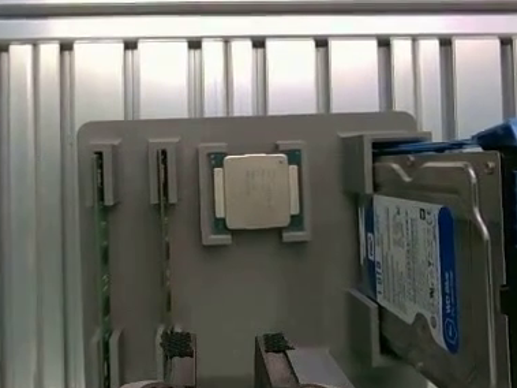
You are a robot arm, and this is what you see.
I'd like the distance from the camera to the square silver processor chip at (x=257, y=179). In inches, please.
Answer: approx. 12.3 in
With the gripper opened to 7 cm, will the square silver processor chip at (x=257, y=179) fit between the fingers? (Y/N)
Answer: Y
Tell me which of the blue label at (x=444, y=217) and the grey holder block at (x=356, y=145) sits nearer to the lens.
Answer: the blue label
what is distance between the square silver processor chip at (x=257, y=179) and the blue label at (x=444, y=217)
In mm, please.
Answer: approx. 116 mm
